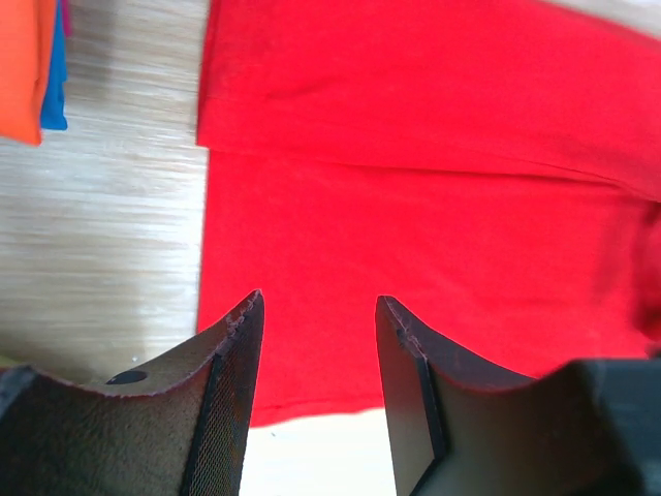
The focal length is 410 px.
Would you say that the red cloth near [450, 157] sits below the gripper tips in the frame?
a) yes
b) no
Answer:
b
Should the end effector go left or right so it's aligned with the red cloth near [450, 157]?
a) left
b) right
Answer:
b
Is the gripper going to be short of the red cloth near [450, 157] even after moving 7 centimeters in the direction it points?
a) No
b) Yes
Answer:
b
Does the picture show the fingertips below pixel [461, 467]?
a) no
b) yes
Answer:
a
